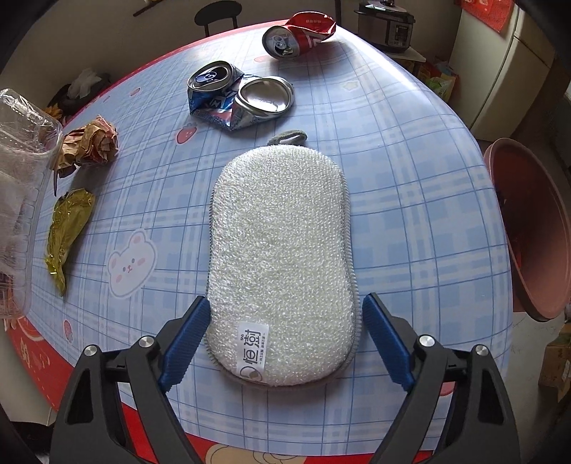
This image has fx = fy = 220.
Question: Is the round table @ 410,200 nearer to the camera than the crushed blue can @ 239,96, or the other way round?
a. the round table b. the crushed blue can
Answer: a

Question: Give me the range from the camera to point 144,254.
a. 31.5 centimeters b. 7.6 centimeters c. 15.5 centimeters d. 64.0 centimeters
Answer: c

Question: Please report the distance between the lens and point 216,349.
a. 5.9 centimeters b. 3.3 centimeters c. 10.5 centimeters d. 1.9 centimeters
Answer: c

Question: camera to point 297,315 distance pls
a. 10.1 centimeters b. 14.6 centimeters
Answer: a

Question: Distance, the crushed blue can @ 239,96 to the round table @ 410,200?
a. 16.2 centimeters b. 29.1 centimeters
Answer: a

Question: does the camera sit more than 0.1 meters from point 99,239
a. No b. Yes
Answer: b

